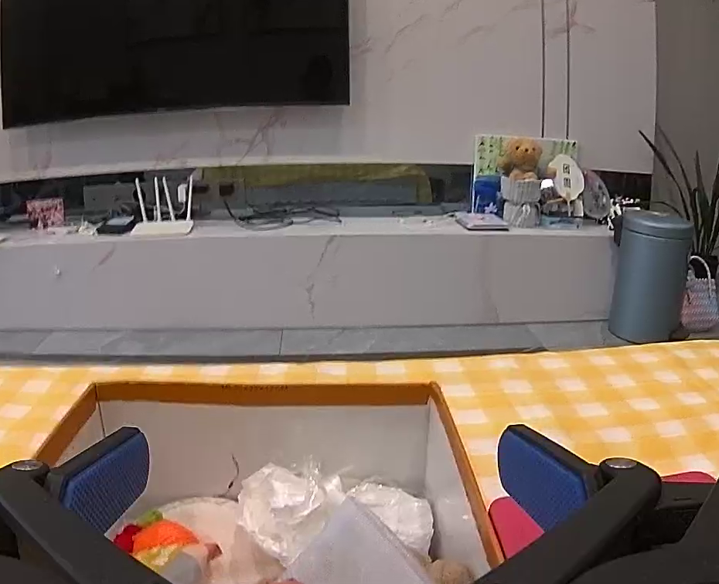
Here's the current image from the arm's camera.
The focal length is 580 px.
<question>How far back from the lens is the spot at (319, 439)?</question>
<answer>That's 33.8cm.</answer>
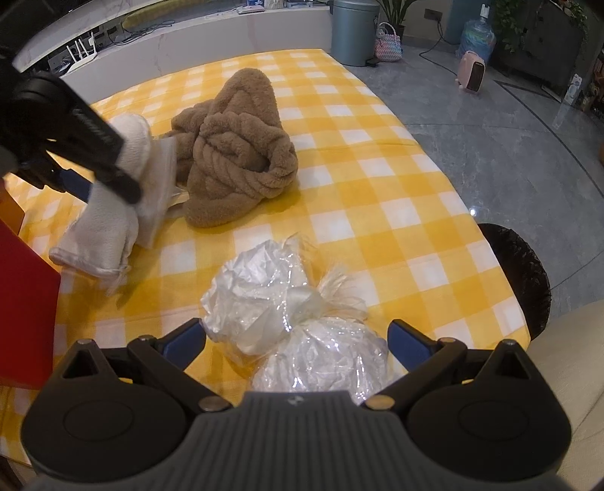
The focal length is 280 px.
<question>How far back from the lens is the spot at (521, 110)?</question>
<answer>That's 117.8cm.</answer>
